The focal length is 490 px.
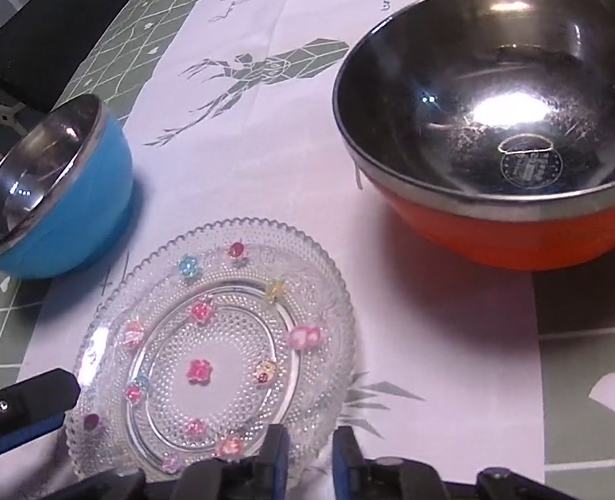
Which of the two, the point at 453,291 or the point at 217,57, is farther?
the point at 217,57

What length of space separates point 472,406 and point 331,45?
274mm

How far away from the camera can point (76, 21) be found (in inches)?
26.46

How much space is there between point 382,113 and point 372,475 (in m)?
0.134

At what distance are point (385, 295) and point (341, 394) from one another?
0.164 ft

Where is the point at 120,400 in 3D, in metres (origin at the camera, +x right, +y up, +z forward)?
(-0.083, -0.064, 0.199)

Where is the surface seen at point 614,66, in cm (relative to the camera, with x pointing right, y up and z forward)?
(12.0, 7.7, 15.9)

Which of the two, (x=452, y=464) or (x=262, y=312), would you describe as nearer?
(x=452, y=464)

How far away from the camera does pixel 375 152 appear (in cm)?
16.5

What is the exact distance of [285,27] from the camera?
389 mm

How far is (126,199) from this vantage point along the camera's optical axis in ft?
0.975

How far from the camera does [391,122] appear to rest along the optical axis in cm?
18.3

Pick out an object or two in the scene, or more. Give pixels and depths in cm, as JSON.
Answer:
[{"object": "orange steel-lined bowl", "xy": [515, 140], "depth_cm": 18.8}]

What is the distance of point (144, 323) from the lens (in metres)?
0.215

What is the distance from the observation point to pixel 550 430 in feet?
0.471

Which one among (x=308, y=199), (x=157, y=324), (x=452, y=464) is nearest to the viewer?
(x=452, y=464)

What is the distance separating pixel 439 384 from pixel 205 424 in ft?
0.294

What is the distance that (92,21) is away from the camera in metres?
0.693
